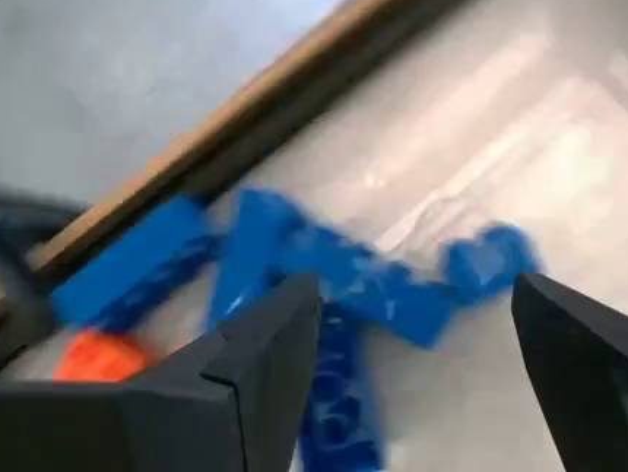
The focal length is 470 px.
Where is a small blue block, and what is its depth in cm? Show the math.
Location: (484, 262)
Endpoints: (447, 280), (530, 244)
Size in pixels = √((530 − 447)² + (280 − 244)²) = 90 px
True size ≈ 3.3 cm
Depth = focal length × true size ÷ size in pixels = 470 × 3.3 ÷ 90 = 17.2 cm
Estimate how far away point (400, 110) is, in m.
0.213
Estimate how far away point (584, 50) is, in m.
0.207
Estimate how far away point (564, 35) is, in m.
0.209
